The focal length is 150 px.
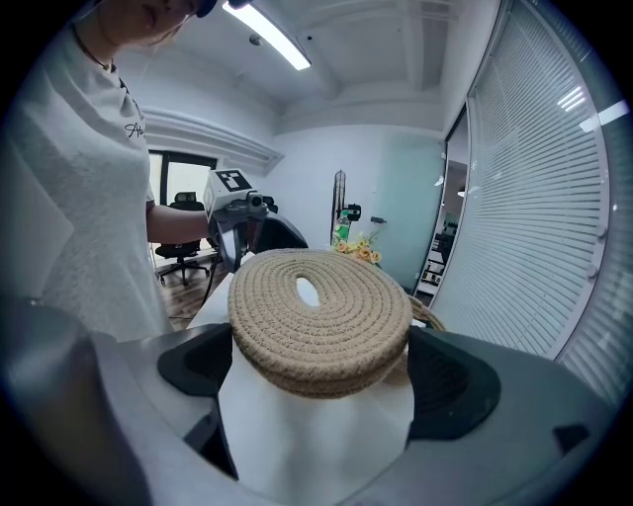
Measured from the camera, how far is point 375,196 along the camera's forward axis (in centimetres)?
195.5

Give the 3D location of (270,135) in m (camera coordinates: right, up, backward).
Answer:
(-0.948, 2.390, -2.463)

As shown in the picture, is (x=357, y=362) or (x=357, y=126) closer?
(x=357, y=362)

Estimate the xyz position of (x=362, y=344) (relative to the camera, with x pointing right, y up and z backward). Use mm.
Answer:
(25, -51, -75)

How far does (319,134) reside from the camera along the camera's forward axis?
210.7cm

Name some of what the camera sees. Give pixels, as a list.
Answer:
- ceiling light strip [268, 39]

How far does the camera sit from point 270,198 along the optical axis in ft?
8.273

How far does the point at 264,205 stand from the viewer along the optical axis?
263 millimetres

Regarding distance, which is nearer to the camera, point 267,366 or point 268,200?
point 267,366

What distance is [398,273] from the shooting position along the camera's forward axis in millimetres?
2056

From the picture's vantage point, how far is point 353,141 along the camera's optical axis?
189.9cm

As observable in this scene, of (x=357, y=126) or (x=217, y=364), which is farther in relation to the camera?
(x=357, y=126)

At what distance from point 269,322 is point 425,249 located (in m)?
2.300

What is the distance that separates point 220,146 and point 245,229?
2779 millimetres

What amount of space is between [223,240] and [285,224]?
11.5cm

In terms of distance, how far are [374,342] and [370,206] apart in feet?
7.227

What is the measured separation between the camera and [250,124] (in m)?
2.032

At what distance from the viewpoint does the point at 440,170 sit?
1.465 metres
